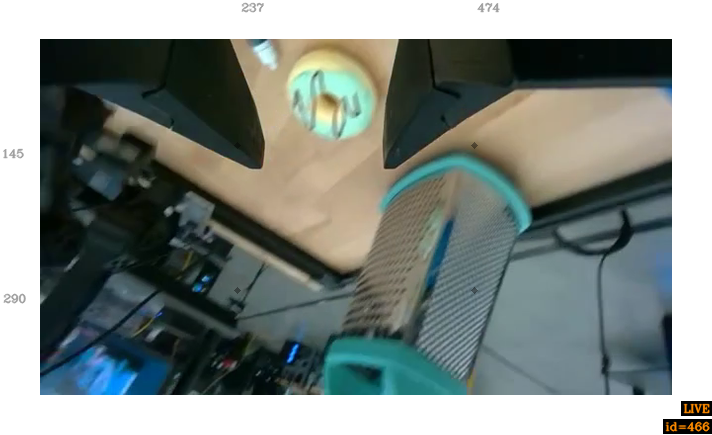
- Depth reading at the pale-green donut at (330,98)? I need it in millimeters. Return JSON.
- {"estimate_mm": 285}
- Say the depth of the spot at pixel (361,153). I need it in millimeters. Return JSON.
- {"estimate_mm": 358}
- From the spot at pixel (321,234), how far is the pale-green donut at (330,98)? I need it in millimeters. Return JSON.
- {"estimate_mm": 298}
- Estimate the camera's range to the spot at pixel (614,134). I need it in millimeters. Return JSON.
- {"estimate_mm": 245}
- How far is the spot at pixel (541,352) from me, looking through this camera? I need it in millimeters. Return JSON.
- {"estimate_mm": 2813}
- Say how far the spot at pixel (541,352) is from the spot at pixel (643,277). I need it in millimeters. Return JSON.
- {"estimate_mm": 1508}
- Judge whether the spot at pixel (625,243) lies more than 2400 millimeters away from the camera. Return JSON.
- {"estimate": false}
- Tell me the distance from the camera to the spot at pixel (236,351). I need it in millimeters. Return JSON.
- {"estimate_mm": 5690}
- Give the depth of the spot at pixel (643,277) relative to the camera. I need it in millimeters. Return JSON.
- {"estimate_mm": 1622}
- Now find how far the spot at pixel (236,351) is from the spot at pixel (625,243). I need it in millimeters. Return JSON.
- {"estimate_mm": 5963}
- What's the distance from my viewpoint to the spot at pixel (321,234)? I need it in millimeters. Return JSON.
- {"estimate_mm": 547}
